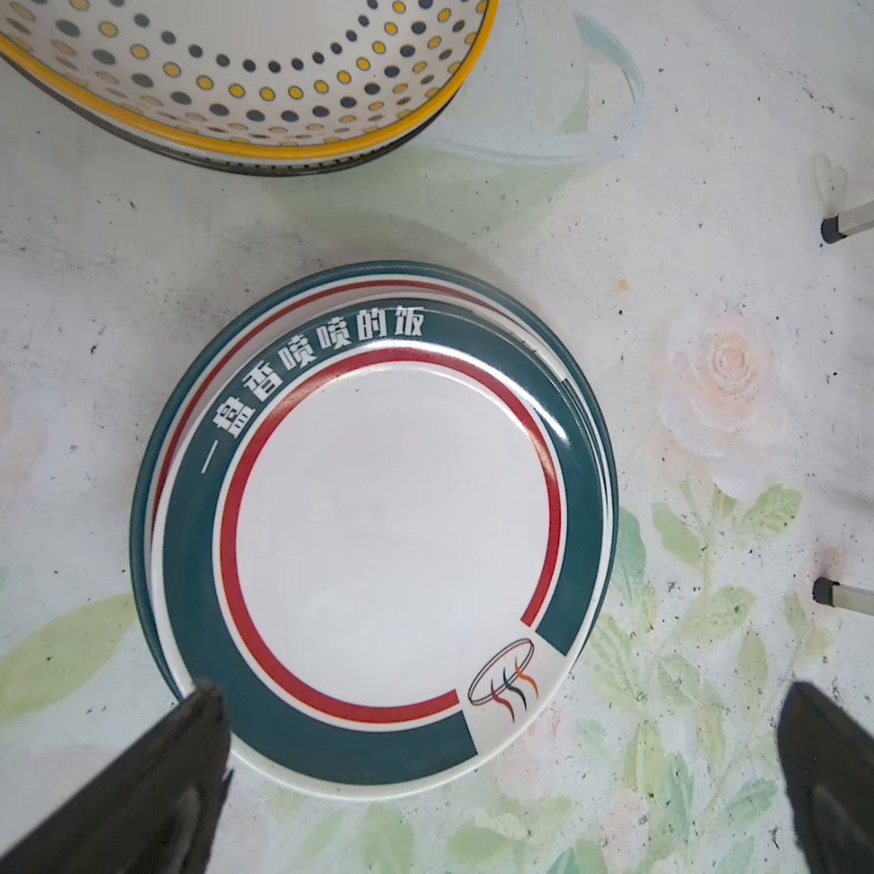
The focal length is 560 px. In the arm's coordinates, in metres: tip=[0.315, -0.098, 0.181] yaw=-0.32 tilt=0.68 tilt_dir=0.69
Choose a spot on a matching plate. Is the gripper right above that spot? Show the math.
Matching plate: at (375, 518)
Where the gripper would land: (353, 563)
Offset right in the image ≈ 0.009 m
Offset up in the image ≈ 0.018 m
Image right, in the arm's axes = (cos(yaw), sin(yaw)) = (cos(-0.32), sin(-0.32)) = (0.949, -0.315)
Image up, in the arm's axes = (-sin(yaw), cos(yaw)) = (0.315, 0.949)
Move = offset right × image right + offset up × image up = 0.009 × (0.949, -0.315) + 0.018 × (0.315, 0.949) = (0.014, 0.014) m
New position = tip + move = (0.315, -0.098) + (0.014, 0.014) = (0.329, -0.084) m
Length of the move = √(0.014² + 0.014²) = 0.01980 m
Lined up (within 0.02 m)? 0.01980 < 0.02, so yes
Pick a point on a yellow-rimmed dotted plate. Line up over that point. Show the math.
Yellow-rimmed dotted plate: at (258, 47)
Where the gripper would land: (353, 563)
Offset right in the image ≈ -0.044 m
Offset up in the image ≈ 0.189 m
Image right, in the arm's axes = (cos(yaw), sin(yaw)) = (cos(-0.32), sin(-0.32)) = (0.949, -0.315)
Image up, in the arm's axes = (-sin(yaw), cos(yaw)) = (0.315, 0.949)
Move = offset right × image right + offset up × image up = -0.044 × (0.949, -0.315) + 0.189 × (0.315, 0.949) = (0.018, 0.193) m
New position = tip + move = (0.315, -0.098) + (0.018, 0.193) = (0.333, 0.095) m
Length of the move = √(0.018² + 0.193²) = 0.194 m
Lined up before the move (within 0.02 m)? 0.194 ≥ 0.02, so no
